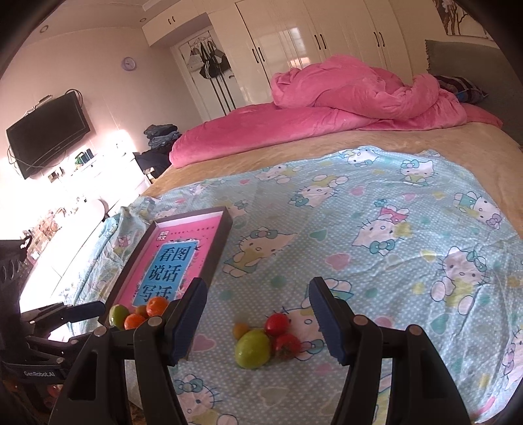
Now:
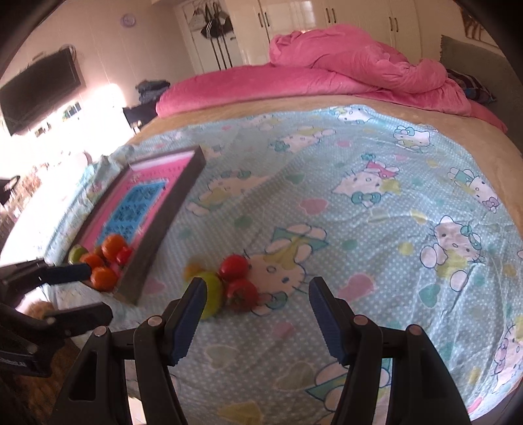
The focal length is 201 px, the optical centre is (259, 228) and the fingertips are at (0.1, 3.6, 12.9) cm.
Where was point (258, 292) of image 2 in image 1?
[300, 342]
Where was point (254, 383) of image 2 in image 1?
[303, 413]
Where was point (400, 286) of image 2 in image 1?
[415, 321]
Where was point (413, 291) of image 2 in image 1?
[425, 324]
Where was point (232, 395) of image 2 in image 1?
[285, 424]
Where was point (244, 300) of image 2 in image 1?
[290, 351]
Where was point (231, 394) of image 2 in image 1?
[285, 423]
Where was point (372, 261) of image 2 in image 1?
[390, 304]
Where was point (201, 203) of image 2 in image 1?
[236, 265]
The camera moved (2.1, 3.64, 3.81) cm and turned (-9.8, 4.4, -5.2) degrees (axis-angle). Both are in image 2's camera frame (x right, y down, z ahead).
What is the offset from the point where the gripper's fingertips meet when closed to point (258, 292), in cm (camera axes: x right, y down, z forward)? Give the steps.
In image 1: (300, 342)
Lens distortion: too large to triangulate
Estimated depth ≈ 19.0 cm
Right of the camera ≈ -0.1 cm
Down from the camera ≈ 6.2 cm
From the fingertips = (right, down, depth) - fingertips = (-0.1, 6.2, 19.0) - (0.1, 3.6, 12.9) = (-0.2, 2.6, 6.1) cm
Would the fingertips close on that exact spot? no
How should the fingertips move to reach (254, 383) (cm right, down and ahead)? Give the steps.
In image 1: (303, 413)
Lens distortion: too large to triangulate
Estimated depth ≈ 12.8 cm
Right of the camera ≈ -0.4 cm
Down from the camera ≈ 12.6 cm
From the fingertips = (right, down, depth) - fingertips = (-0.4, 12.6, 12.8) - (0.1, 3.6, 12.9) = (-0.5, 9.0, -0.1) cm
Would the fingertips close on that exact spot? no
